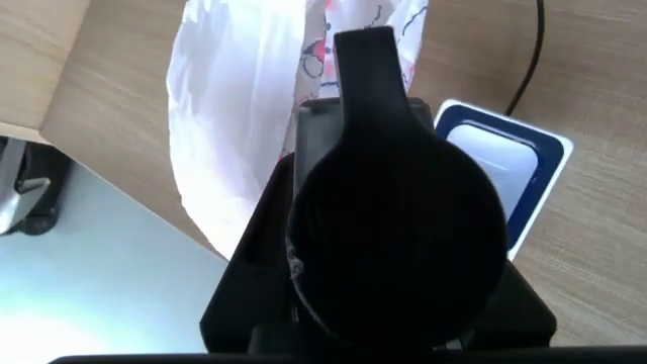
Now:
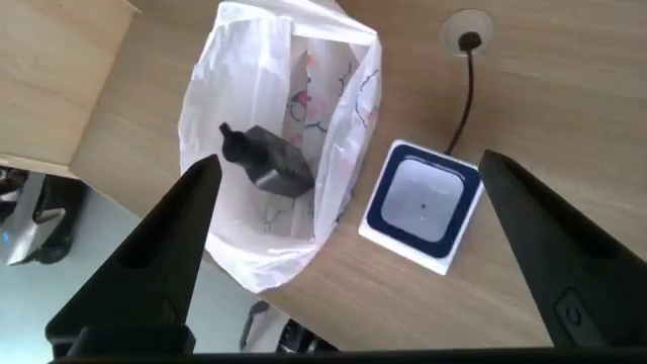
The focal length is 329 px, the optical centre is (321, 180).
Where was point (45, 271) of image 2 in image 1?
[32, 243]
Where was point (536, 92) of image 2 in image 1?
[627, 42]
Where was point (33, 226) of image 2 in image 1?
[16, 197]
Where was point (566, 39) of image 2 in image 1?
out of view
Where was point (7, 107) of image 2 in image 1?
out of view
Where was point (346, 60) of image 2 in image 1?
[374, 2]
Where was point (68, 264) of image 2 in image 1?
[56, 236]
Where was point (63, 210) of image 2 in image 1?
[47, 180]
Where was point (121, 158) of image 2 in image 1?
[100, 121]
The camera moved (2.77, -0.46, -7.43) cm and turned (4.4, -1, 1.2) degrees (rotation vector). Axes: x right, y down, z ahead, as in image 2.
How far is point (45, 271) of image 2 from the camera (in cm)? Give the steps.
Match in image 1: (32, 243)
Lens distortion: small
Without the rotation = (32, 243) rotated by (-4.4, 1, -1.2) degrees = (38, 275)
Parallax in x = 38 - 45 = -7 px, too small to triangulate
Estimated depth: about 172.7 cm
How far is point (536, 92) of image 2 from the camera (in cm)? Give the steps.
Match in image 1: (627, 42)
Lens distortion: small
Without the rotation = (627, 42) rotated by (-4.4, 1, -1.2) degrees = (626, 63)
Parallax in x = 626 - 536 = 90 px
Pixels from centre = 626 - 321 = 305 px
Depth = (focal length * move right - pixels from centre * move ahead) / parallax = (329 * 2.77 - 305 * (-7.43)) / 90 = (911.33 - (-2266.15)) / 90 = 3177.48 / 90 = 35.3 cm
